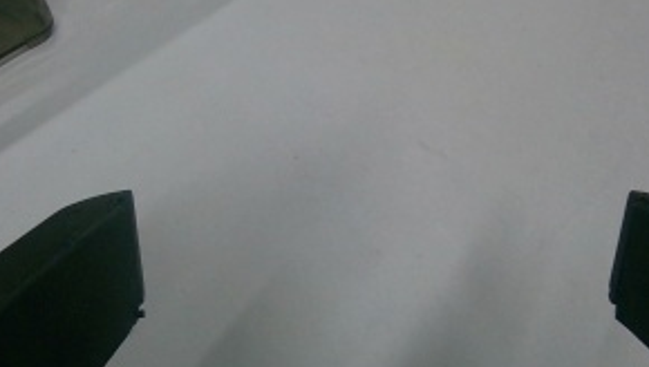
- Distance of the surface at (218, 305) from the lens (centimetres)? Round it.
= 13
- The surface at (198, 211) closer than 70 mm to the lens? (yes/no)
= no
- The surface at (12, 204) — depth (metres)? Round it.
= 0.14
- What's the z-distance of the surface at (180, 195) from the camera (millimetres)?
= 143
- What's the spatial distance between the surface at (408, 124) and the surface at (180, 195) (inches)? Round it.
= 3
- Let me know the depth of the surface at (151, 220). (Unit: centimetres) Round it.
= 14
